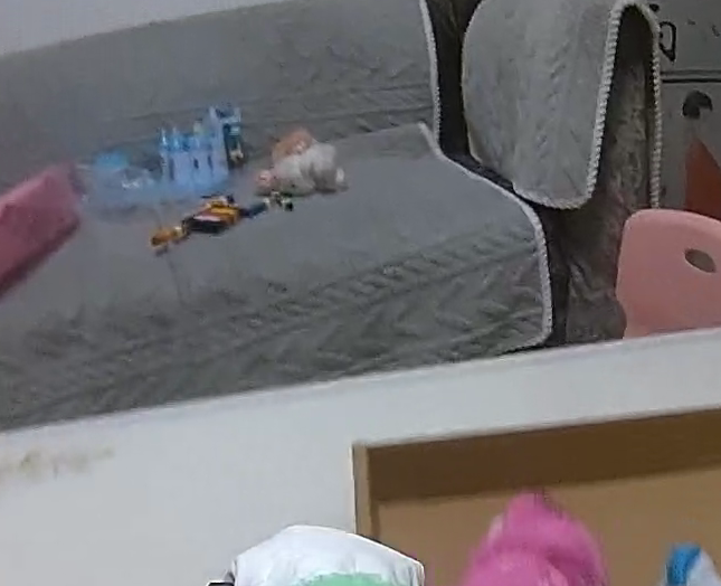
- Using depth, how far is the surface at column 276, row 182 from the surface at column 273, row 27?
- 1.4 ft.
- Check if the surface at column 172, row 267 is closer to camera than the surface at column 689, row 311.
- No.
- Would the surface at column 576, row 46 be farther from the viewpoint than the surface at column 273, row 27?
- No.
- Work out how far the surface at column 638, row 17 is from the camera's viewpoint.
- 4.0 ft.
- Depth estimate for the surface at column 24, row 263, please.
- 4.3 ft.
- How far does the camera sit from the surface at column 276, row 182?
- 5.0 ft.
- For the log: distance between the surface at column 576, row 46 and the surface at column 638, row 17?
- 0.4 ft.
